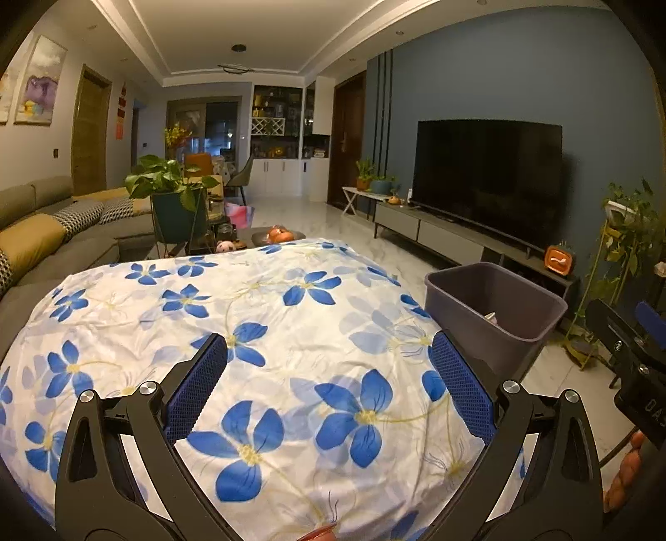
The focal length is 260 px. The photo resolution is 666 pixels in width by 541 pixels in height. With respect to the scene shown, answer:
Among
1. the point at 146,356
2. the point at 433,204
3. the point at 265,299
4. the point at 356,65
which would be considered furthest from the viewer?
the point at 356,65

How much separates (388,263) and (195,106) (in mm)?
4729

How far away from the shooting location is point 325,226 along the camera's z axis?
303.9cm

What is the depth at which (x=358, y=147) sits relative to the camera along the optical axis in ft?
11.759

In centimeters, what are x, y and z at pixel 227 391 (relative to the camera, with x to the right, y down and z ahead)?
(-10.9, 13.3, 22.9)

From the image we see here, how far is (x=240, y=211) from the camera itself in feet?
7.170

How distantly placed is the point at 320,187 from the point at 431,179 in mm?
2936

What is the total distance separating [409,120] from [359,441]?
2.989 metres

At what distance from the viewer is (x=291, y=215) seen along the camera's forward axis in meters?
3.452

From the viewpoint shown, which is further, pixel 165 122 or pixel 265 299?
pixel 165 122

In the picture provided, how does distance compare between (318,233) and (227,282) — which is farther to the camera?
(318,233)

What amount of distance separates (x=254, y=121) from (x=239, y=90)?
0.777 meters

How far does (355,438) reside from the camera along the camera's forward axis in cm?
19.7

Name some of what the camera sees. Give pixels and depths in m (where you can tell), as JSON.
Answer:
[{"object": "potted plant", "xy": [175, 195], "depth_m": 0.579}, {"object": "sofa", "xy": [50, 232]}, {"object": "bin", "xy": [495, 308]}, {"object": "cloth", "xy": [249, 333], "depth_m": 0.318}]

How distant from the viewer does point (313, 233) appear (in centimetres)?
273.6

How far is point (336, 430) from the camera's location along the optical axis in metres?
0.203

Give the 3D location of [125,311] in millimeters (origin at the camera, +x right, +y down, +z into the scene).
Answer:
(-317, 71, 293)

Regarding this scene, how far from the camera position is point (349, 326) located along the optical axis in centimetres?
31.9
